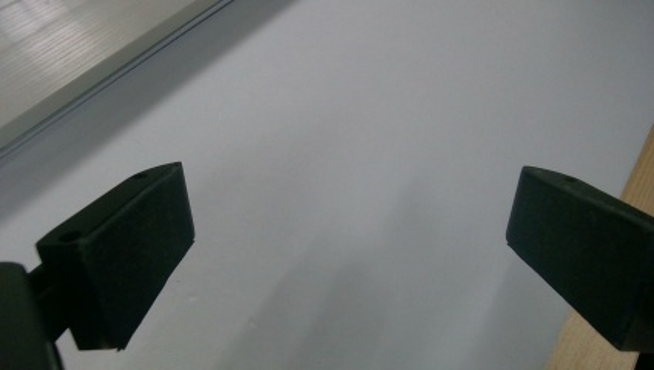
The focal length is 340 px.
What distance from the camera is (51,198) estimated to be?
0.556ft

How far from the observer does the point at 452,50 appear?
210 millimetres

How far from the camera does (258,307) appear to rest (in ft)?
0.446

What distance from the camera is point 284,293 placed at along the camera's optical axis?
0.454ft

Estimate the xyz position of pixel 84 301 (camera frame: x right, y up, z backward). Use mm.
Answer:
(-44, -21, -61)

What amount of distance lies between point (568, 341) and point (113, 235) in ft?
0.507

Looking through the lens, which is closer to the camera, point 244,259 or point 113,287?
point 113,287

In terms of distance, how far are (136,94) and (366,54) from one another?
0.146m

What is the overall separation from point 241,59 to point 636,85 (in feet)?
0.767

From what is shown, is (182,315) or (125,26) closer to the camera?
(182,315)

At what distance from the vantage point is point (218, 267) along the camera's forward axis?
146mm

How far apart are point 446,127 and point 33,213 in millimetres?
216

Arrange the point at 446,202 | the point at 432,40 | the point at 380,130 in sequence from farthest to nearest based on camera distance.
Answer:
the point at 432,40
the point at 380,130
the point at 446,202

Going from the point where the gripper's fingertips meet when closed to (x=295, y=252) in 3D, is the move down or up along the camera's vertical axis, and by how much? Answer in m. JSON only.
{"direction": "down", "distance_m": 0.023}

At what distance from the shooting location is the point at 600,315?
6.8 cm

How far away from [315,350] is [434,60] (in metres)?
0.176

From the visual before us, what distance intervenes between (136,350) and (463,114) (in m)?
0.190

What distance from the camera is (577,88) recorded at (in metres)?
0.189

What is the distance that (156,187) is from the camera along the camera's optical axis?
3.08 inches

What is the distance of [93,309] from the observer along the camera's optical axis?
61mm

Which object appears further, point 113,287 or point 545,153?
point 545,153

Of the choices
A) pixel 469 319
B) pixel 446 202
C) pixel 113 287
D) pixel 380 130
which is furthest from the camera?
pixel 380 130

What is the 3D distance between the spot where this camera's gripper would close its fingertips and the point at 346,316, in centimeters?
5.0

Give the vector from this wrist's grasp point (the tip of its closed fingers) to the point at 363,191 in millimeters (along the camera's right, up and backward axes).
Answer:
(8, 3, -49)

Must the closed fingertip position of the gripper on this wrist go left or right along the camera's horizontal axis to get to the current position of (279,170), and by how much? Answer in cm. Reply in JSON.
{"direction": "left", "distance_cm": 3.4}

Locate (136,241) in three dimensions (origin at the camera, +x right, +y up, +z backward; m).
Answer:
(-0.040, -0.012, -0.071)

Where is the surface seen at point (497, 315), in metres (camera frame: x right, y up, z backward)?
(0.067, -0.051, -0.129)
